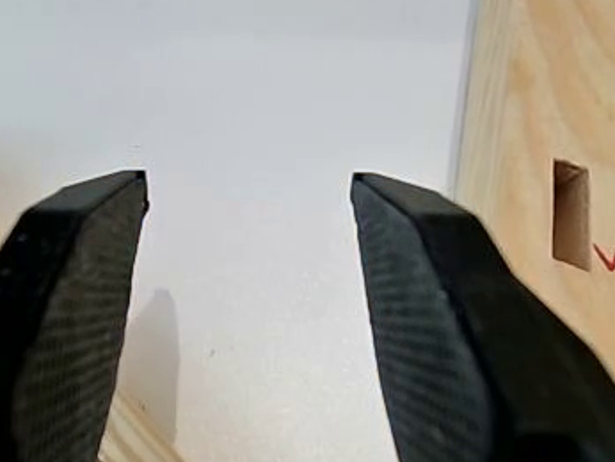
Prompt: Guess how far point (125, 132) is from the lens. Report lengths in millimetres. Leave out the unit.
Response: 182

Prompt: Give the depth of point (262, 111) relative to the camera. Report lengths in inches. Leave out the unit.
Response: 7.8

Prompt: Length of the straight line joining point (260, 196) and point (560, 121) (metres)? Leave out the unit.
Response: 0.111

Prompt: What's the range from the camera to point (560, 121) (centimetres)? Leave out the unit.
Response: 20.1

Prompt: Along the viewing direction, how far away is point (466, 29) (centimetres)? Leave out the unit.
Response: 24.2

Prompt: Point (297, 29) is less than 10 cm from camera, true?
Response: no

